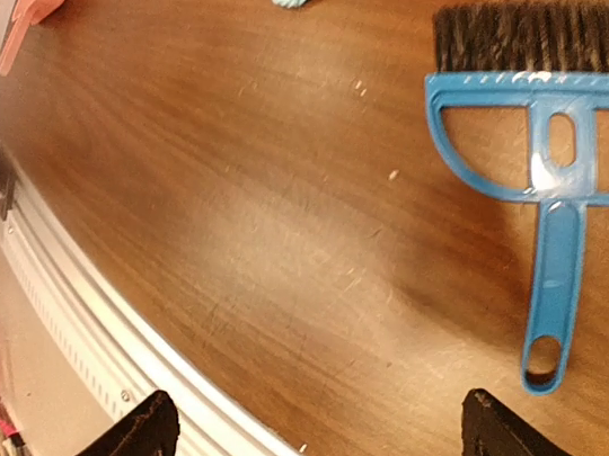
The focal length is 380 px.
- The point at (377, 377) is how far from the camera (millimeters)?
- 165 mm
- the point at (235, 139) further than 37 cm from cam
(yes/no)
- No
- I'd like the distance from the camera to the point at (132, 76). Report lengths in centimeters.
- 24.0 cm
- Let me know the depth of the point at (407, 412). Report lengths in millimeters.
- 158 mm
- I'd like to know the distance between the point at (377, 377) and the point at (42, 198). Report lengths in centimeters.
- 35.6 cm
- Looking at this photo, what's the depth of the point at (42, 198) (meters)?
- 0.328 m
